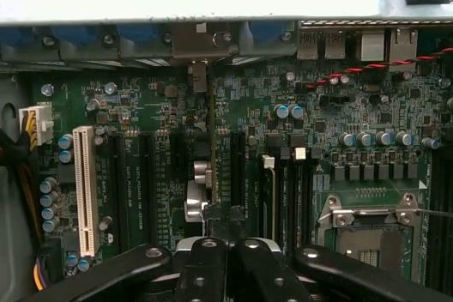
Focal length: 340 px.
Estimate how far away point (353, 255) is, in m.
0.241
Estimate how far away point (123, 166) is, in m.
0.228
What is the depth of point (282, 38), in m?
0.117
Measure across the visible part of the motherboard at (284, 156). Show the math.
Physical size ≈ 27.5 cm
Edges: (39, 156), (432, 156)
Size in pixels = 432 − 39 = 393 px
